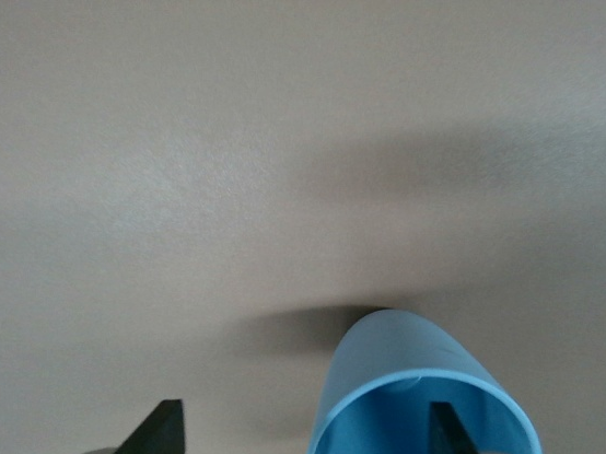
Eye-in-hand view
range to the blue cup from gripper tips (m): 0.048
